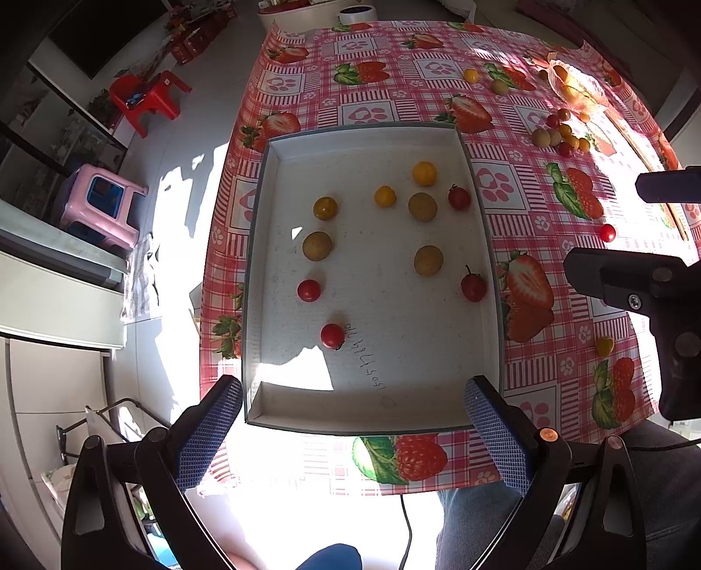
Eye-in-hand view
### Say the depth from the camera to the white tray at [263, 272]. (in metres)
approximately 0.248 metres

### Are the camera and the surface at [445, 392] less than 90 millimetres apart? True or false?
false

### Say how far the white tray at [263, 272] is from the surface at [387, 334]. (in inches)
approximately 5.1 inches

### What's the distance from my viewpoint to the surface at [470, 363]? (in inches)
approximately 8.3 inches

